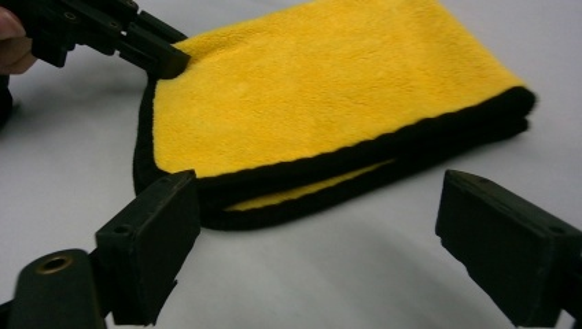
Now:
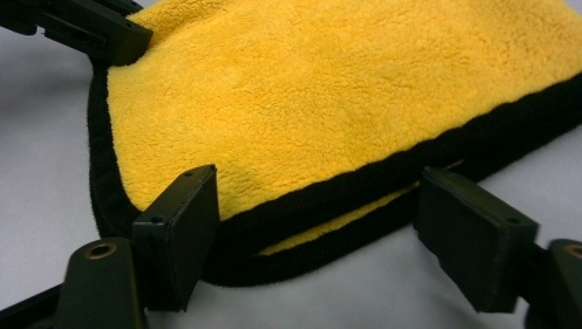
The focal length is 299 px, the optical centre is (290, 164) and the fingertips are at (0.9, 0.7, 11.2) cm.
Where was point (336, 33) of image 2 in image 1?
[321, 63]
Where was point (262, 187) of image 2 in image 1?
[245, 160]
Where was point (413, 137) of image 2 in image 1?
[358, 138]
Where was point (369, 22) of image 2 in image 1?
[346, 57]
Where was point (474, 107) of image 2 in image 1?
[405, 120]
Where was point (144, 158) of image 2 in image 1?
[171, 139]
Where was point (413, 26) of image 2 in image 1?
[378, 62]
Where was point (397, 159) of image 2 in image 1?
[343, 152]
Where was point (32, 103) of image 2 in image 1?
[103, 100]
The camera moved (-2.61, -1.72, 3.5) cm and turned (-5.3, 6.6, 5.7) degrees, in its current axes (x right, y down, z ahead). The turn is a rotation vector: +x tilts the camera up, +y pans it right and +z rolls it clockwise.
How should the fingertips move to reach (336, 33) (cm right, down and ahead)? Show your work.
Same point in image 1: (321, 63)
Lens distortion: small
Without the rotation = (321, 63) rotated by (5.3, -6.6, -5.7) degrees = (275, 31)
Parallax in x = 275 - 336 = -61 px
Pixels from centre = 275 - 290 = -15 px
Depth = (focal length · move right - pixels from centre · move ahead) / parallax = (299 · (-2.61) - (-15) · 3.5) / (-61) = (-780.39 - (-52.5)) / (-61) = -727.89 / (-61) = 11.9 cm
Right of the camera = (x - centre x) · depth / focal length = (336 - 290) · 11.9 / 299 = 1.8 cm
Down from the camera = (y - centre y) · depth / focal length = (33 - 164) · 11.9 / 299 = -5.2 cm
From the fingertips = (right, down, depth) - fingertips = (1.8, -5.2, 11.9) - (0.9, 0.7, 11.2) = (0.9, -5.9, 0.7) cm
Between the fingers? no
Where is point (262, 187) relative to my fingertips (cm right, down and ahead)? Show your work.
Same point in image 1: (245, 160)
Lens distortion: small
Without the rotation = (245, 160) rotated by (5.3, -6.6, -5.7) degrees = (207, 138)
Parallax in x = 207 - 262 = -55 px
Pixels from centre = 207 - 290 = -83 px
Depth = (focal length · move right - pixels from centre · move ahead) / parallax = (299 · (-2.61) - (-83) · 3.5) / (-55) = (-780.39 - (-290.5)) / (-55) = -489.89 / (-55) = 8.9 cm
Right of the camera = (x - centre x) · depth / focal length = (262 - 290) · 8.9 / 299 = -0.8 cm
Down from the camera = (y - centre y) · depth / focal length = (187 - 164) · 8.9 / 299 = 0.7 cm
From the fingertips = (right, down, depth) - fingertips = (-0.8, 0.7, 8.9) - (0.9, 0.7, 11.2) = (-1.7, 0.0, -2.3) cm
Between the fingers? yes
